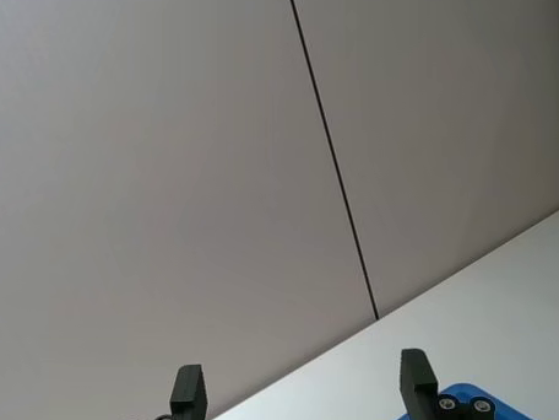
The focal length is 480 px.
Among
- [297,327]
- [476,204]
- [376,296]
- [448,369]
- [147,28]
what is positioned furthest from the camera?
[476,204]

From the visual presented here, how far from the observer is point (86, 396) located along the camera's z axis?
18.41 inches

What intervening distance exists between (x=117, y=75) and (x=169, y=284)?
0.678ft

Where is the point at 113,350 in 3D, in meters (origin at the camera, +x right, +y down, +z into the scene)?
(-0.163, 0.137, 0.474)

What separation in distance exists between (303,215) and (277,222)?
3.3cm

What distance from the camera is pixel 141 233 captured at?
0.471m

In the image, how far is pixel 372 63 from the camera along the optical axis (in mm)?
556

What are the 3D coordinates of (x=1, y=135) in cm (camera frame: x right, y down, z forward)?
(-23.4, -6.3, 40.8)

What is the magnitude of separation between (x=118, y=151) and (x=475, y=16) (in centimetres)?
46.9

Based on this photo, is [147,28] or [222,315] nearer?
[147,28]

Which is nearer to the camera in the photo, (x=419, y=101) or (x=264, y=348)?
(x=264, y=348)

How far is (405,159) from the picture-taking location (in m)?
0.597

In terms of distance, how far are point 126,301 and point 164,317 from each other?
0.140 feet

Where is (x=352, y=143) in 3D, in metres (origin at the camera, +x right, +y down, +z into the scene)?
(0.085, -0.078, 0.561)

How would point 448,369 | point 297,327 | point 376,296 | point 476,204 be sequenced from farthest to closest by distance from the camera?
point 476,204, point 376,296, point 297,327, point 448,369

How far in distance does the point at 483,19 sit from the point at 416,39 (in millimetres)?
114

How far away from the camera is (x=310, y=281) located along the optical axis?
56.5 cm

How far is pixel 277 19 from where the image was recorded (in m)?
0.499

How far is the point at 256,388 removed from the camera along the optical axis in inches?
21.72

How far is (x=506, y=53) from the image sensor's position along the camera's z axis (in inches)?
25.24

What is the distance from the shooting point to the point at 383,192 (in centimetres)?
59.1

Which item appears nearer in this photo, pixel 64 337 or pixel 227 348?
pixel 64 337

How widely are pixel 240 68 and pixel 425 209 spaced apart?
0.302 metres
